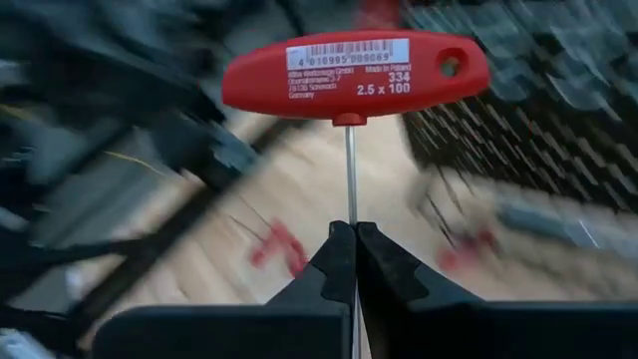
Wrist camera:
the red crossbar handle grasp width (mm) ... 28
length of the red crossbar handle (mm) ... 82
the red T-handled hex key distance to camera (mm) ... 98
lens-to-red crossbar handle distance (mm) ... 100
